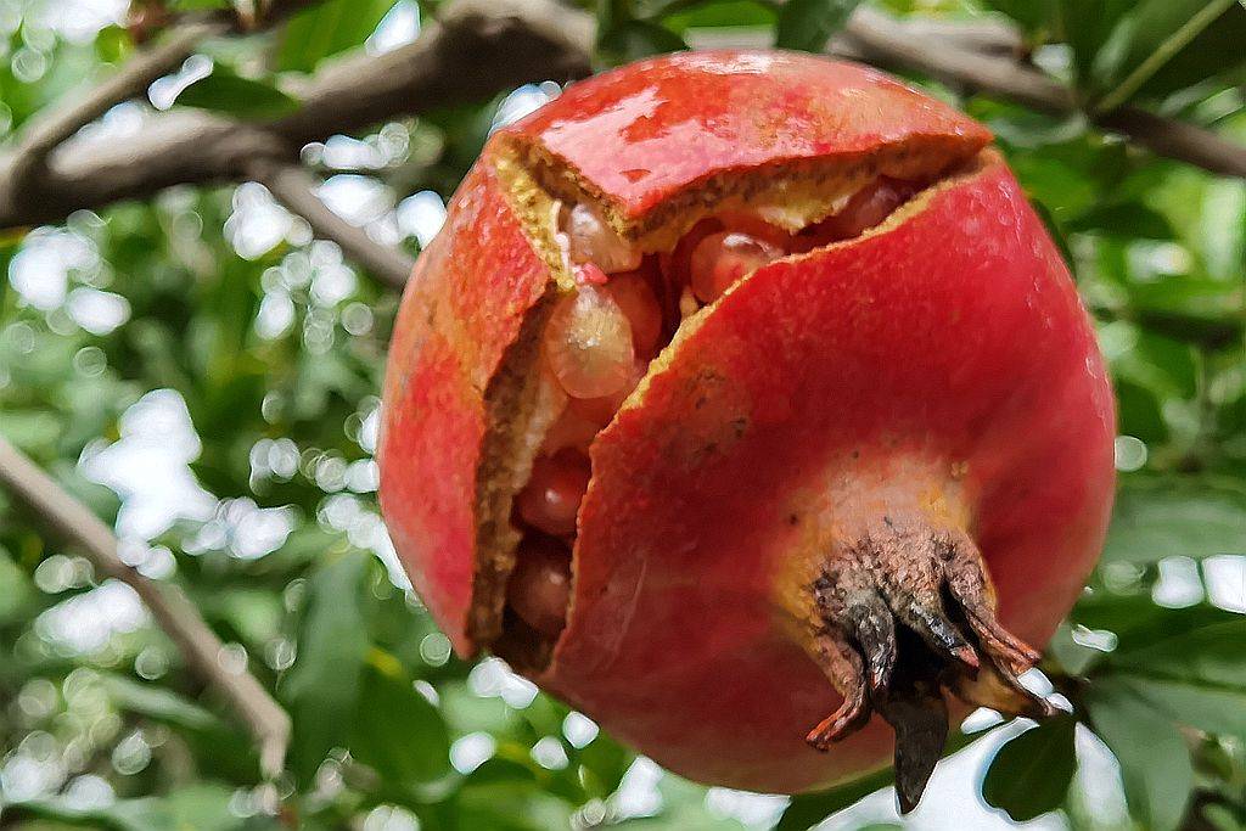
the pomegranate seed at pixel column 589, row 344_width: 10 mm.
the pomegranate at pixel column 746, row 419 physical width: 84 mm.
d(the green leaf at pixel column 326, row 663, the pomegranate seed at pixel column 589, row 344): 123 mm.
